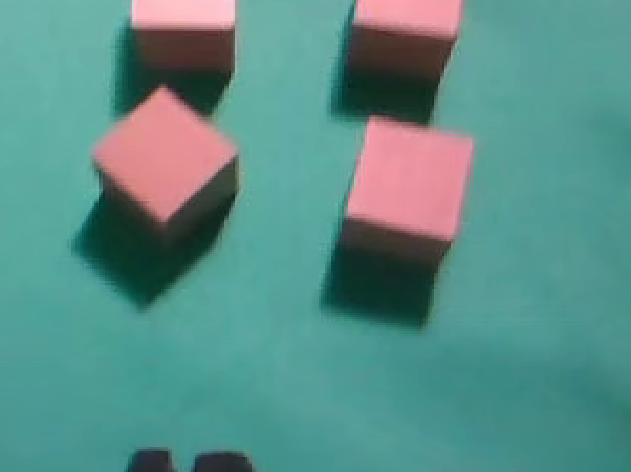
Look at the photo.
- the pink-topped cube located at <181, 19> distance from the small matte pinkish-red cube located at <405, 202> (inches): 3.3
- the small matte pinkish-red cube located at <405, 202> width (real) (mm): 29
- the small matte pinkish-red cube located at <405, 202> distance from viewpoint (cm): 27.6
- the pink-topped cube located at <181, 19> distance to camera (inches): 11.8
